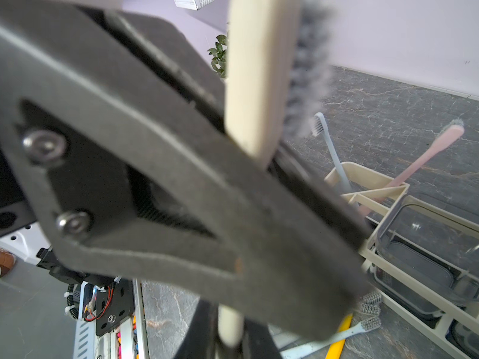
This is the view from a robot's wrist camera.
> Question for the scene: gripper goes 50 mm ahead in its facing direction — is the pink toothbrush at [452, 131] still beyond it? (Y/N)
Y.
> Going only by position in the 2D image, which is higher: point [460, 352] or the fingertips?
The fingertips.
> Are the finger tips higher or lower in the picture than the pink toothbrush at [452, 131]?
Lower.
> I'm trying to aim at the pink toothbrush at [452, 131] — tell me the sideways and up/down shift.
184 mm to the right, 44 mm up.
